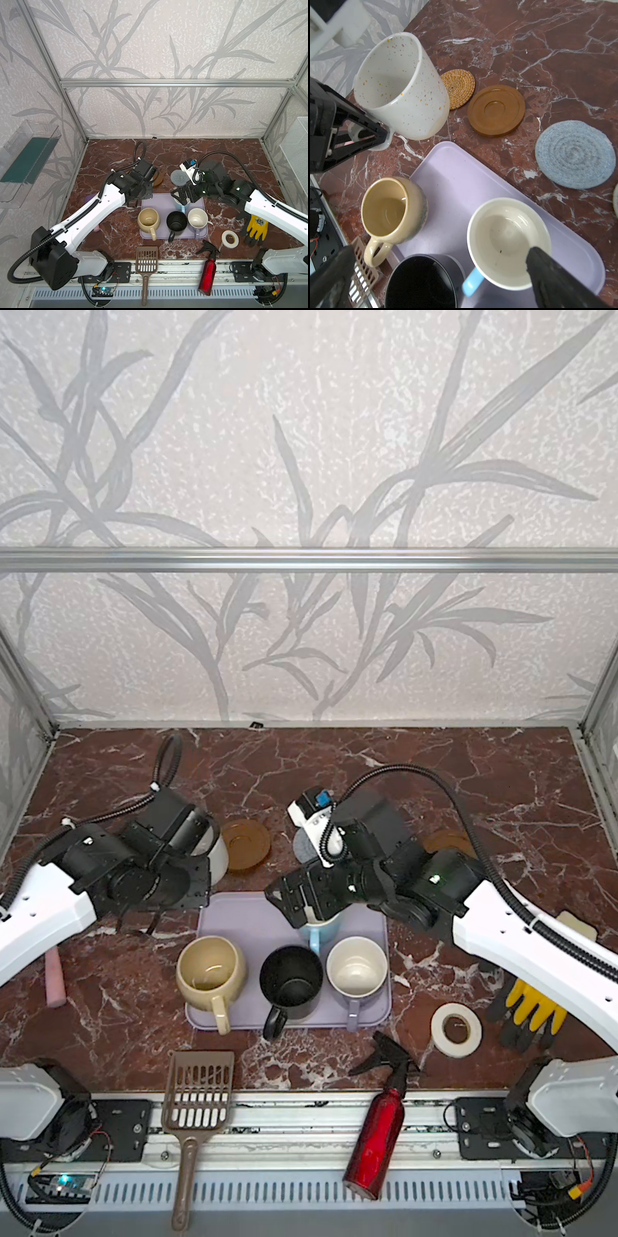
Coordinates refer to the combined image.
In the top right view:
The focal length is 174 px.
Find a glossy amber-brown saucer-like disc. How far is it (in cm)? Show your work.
Position in the image: (495, 110)
Edges: (467, 110), (525, 110)
Apparent size = 525 - 467 = 58 px
Real size ≈ 11.0 cm
Distance from the camera = focal length · real size / apparent size = 174 · 11.0 / 58 = 33.0 cm
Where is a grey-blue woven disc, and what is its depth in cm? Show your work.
Position in the image: (574, 154)
Edges: (559, 185), (591, 126)
Apparent size = √((591 - 559)² + (185 - 126)²) = 67 px
Real size ≈ 10.6 cm
Distance from the camera = focal length · real size / apparent size = 174 · 10.6 / 67 = 27.5 cm
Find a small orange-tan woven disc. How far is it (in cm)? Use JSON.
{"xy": [458, 87], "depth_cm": 40.5}
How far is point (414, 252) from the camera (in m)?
0.315
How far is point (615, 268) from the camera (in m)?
0.224
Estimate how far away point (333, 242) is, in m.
0.378
